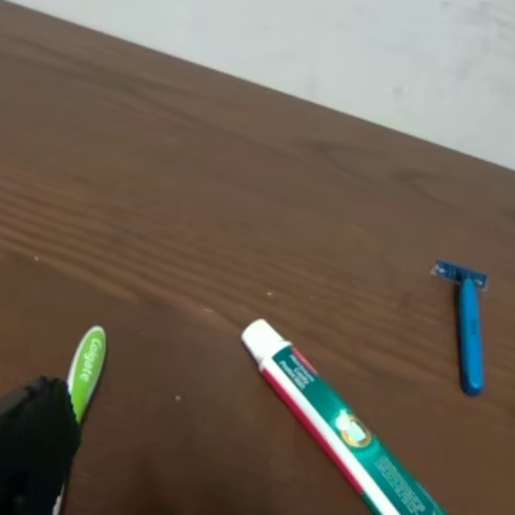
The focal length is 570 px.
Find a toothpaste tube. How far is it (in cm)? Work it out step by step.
Pixel: (380, 479)
Edges: (319, 444), (353, 413)
Size in the image = √((353 - 319)² + (444 - 413)²) = 46 px
True size ≈ 2.1 cm
Distance from the camera = focal length × true size / size in the image = 570 × 2.1 / 46 = 26.0 cm
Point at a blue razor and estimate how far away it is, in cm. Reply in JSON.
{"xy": [469, 278], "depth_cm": 40.3}
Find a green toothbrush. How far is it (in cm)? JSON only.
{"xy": [87, 365], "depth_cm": 26.1}
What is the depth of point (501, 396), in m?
0.338
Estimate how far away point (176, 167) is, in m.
0.435
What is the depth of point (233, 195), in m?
0.427
